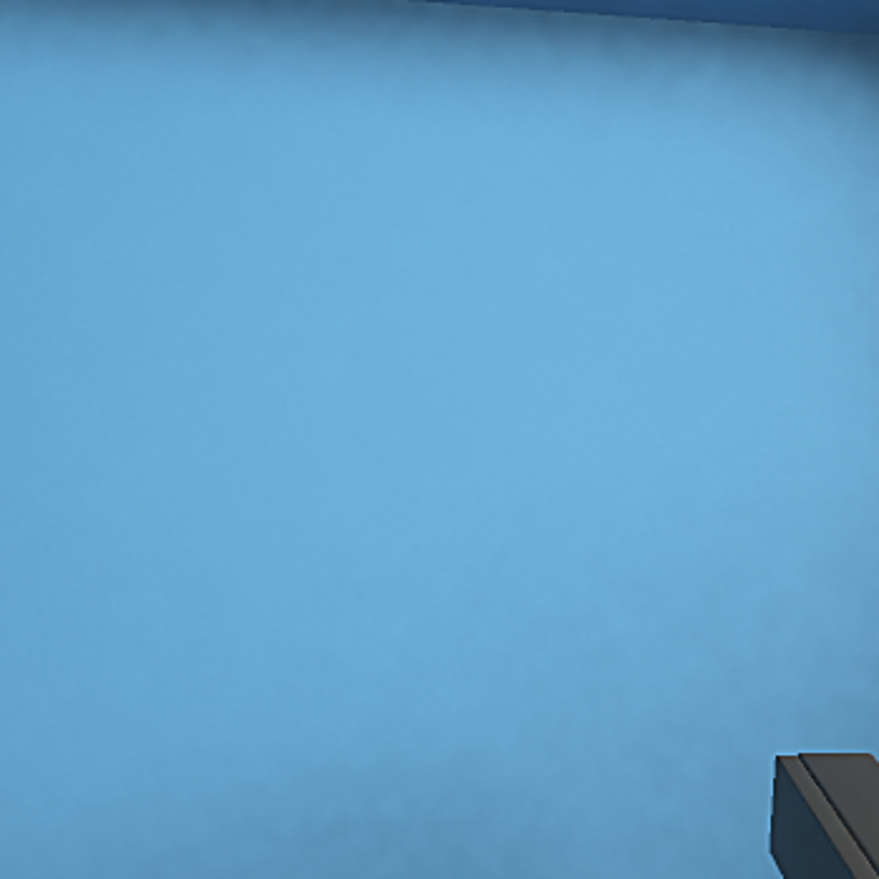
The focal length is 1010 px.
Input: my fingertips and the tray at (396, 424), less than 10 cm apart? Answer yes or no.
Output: Yes
